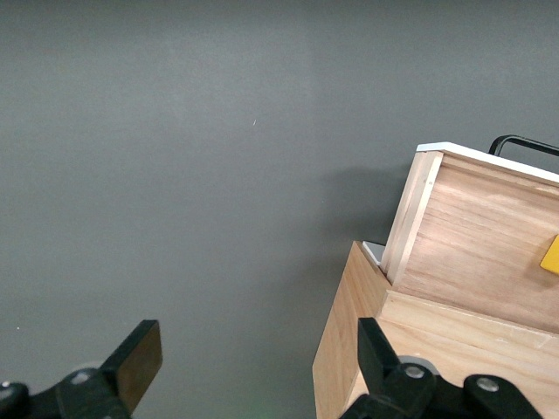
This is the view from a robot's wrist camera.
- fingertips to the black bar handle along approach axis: 10 inches
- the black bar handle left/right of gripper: right
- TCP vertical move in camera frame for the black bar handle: up
